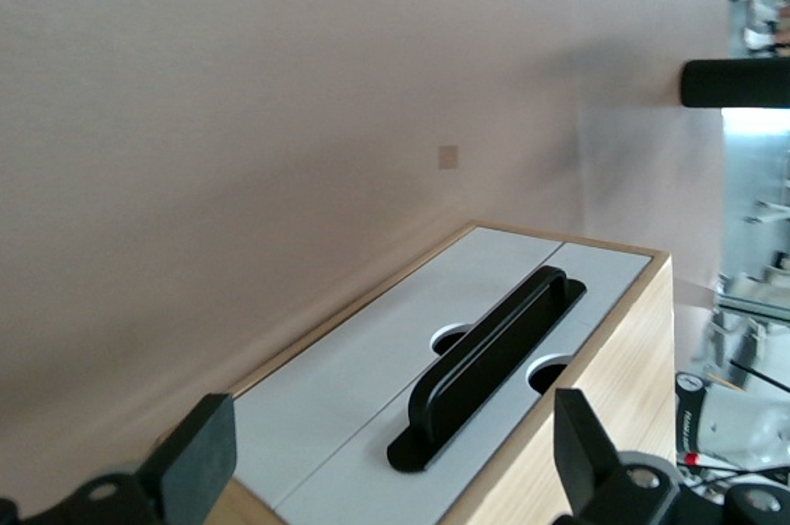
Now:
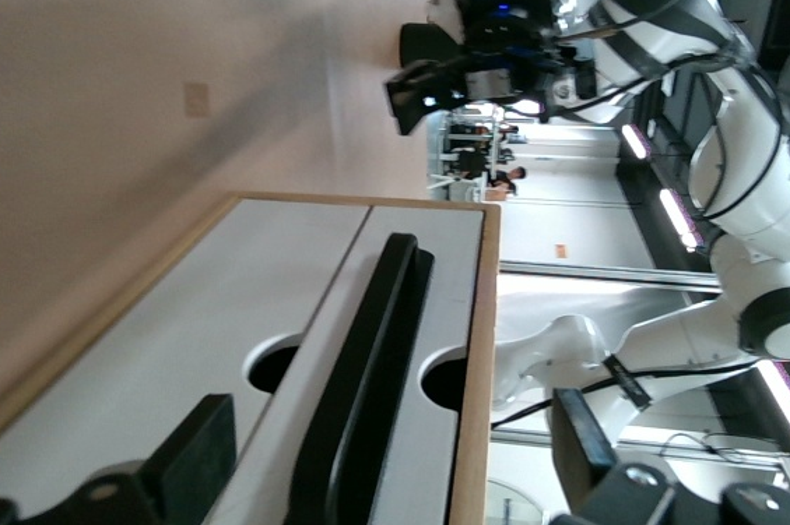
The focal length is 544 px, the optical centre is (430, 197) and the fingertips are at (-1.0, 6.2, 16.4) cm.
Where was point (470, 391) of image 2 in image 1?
[556, 384]
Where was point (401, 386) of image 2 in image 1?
[513, 370]
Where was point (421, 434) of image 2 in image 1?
[510, 401]
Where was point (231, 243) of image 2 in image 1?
[458, 258]
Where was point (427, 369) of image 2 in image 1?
[540, 365]
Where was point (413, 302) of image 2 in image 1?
[550, 318]
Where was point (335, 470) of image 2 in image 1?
[432, 396]
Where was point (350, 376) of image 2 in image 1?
[462, 350]
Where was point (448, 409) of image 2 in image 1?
[536, 392]
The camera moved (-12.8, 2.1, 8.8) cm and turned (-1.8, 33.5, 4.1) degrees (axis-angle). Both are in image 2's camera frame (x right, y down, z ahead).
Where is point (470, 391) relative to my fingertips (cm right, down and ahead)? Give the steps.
Same point in image 1: (556, 384)
Lens distortion: small
With the camera's turn undone = (556, 384) rotated by (1.8, -33.5, -4.1) degrees = (241, 373)
Shift in x = 241 − 470 = -229 px
Pixels from centre = 241 − 430 = -189 px
Depth = (focal length × move right − pixels from centre × move ahead) / shift = (544 × (-12.8) − (-189) × 8.8) / (-229) = (-6963.2 − (-1663.2)) / (-229) = -5300 / (-229) = 23.1 cm
Right of the camera = (x − centre x) × depth / focal length = (470 − 430) × 23.1 / 544 = 1.7 cm
Down from the camera = (y − centre y) × depth / focal length = (391 − 197) × 23.1 / 544 = 8.2 cm
From the fingertips = (right, down, depth) − fingertips = (1.7, 8.2, 23.1) − (-1.0, 6.2, 16.4) = (2.7, 2.0, 6.7) cm
Would the fingertips close on that exact spot? no
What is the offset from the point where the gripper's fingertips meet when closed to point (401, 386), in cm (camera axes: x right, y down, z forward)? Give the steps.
Same point in image 1: (513, 370)
Lens distortion: small
With the camera's turn undone = (513, 370) rotated by (1.8, -33.5, -4.1) degrees = (193, 370)
Shift in x = 193 − 401 = -208 px
Pixels from centre = 193 − 430 = -237 px
Depth = (focal length × move right − pixels from centre × move ahead) / shift = (544 × (-12.8) − (-237) × 8.8) / (-208) = (-6963.2 − (-2085.6)) / (-208) = -4877.6 / (-208) = 23.5 cm
Right of the camera = (x − centre x) × depth / focal length = (401 − 430) × 23.5 / 544 = -1.3 cm
Down from the camera = (y − centre y) × depth / focal length = (386 − 197) × 23.5 / 544 = 8.2 cm
From the fingertips = (right, down, depth) − fingertips = (-1.3, 8.2, 23.5) − (-1.0, 6.2, 16.4) = (-0.3, 2.0, 7.1) cm
Would the fingertips close on that exact spot? no
